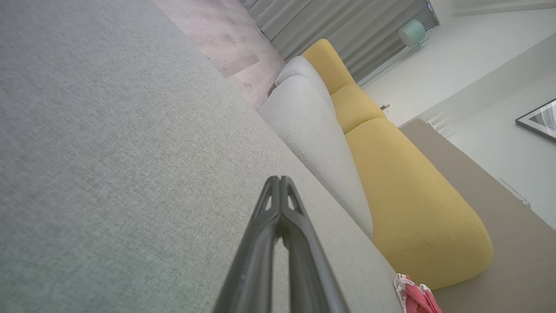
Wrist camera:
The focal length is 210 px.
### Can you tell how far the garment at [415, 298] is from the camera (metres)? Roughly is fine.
0.43 metres

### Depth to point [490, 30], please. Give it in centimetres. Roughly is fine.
191 centimetres

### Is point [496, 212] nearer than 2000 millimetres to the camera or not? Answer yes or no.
Yes

